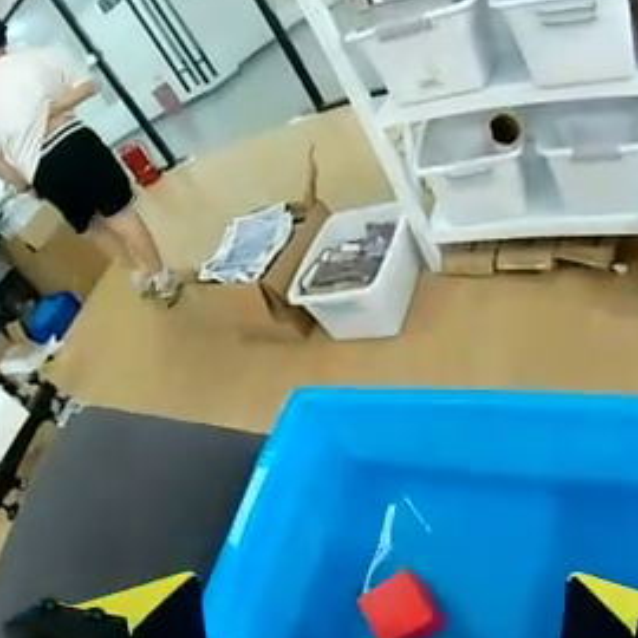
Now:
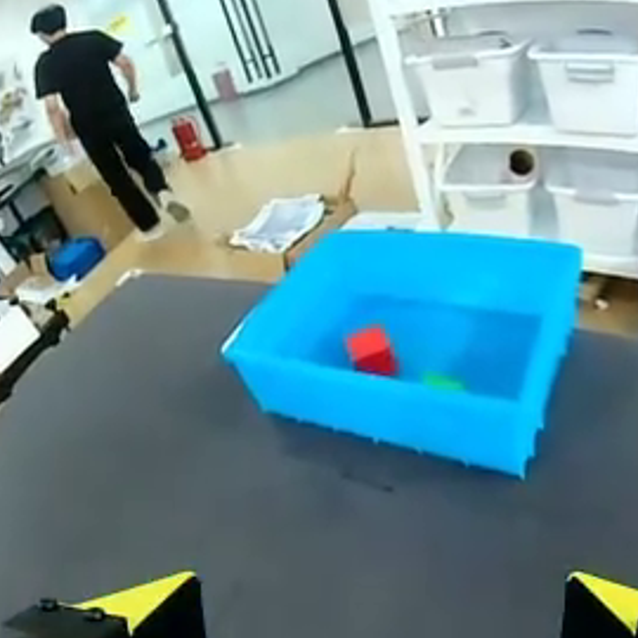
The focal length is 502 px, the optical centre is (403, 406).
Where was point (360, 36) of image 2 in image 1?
[290, 19]
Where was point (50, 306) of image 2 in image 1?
[34, 378]
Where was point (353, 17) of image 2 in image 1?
[278, 1]
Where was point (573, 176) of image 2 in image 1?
[564, 134]
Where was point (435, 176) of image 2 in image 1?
[408, 161]
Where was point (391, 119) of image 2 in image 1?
[342, 99]
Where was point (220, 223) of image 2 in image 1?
[187, 255]
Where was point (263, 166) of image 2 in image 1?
[223, 174]
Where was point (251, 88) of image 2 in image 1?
[192, 96]
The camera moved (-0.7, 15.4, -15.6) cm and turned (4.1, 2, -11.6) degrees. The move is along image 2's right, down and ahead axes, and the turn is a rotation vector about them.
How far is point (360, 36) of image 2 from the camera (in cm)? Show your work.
Same point in image 1: (290, 19)
Lens distortion: too large to triangulate
Depth ~ 276.6 cm
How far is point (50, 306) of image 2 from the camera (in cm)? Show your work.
Same point in image 1: (34, 378)
Lens distortion: too large to triangulate
Depth ~ 207.7 cm
